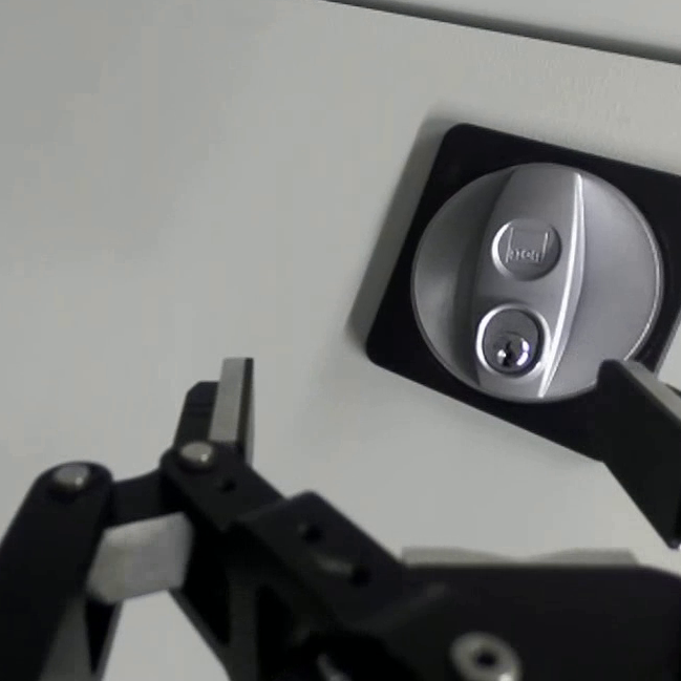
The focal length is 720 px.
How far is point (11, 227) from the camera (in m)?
0.338
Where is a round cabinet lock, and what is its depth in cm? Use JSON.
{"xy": [537, 259], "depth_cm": 22.0}
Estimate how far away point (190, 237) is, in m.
0.294
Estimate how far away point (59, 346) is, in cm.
31.8
